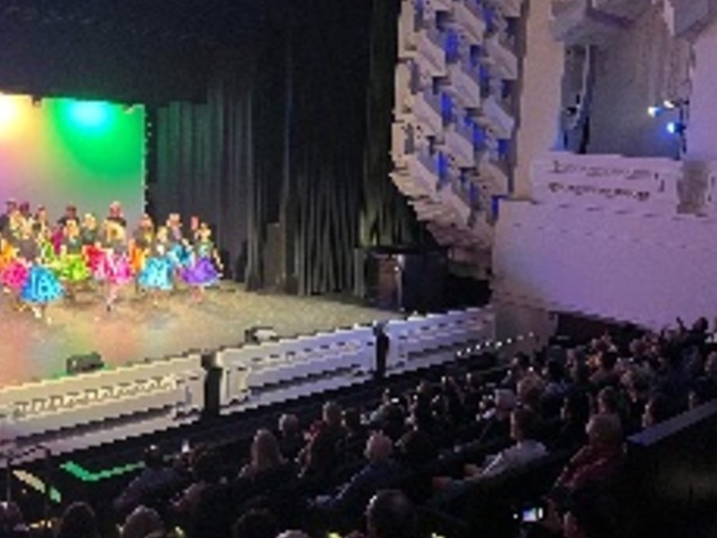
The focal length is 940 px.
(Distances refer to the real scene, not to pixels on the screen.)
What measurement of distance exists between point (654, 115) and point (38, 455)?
9622 mm

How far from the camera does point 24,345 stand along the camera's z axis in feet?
35.4

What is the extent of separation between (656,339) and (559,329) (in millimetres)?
5339

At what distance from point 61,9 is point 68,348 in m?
3.91

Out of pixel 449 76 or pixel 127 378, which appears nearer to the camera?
pixel 127 378

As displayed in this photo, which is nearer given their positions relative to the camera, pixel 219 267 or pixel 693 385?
pixel 693 385

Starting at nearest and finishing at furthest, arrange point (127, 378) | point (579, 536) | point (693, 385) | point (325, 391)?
point (579, 536)
point (693, 385)
point (127, 378)
point (325, 391)

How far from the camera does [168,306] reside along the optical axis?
44.0 ft

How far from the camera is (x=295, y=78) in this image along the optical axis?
14.4 metres

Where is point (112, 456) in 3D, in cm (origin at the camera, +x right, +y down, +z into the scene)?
(-238, 182, 937)

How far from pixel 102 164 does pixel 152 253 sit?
7.80 feet

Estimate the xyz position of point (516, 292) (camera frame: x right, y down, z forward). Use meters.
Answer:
(2.45, 0.37, 14.39)

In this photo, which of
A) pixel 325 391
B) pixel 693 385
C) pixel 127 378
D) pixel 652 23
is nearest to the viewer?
pixel 693 385

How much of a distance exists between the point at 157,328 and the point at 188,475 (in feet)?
19.3

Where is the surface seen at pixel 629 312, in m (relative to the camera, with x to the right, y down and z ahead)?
(3.80, 0.61, 13.00)

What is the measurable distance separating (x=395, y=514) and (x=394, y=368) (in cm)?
889

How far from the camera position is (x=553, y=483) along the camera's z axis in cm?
488

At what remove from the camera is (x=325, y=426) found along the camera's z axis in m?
6.10

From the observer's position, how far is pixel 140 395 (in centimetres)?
970

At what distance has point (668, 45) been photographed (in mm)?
13424

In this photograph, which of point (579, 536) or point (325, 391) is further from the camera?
point (325, 391)

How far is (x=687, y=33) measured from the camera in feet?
40.9

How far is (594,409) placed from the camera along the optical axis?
19.8ft
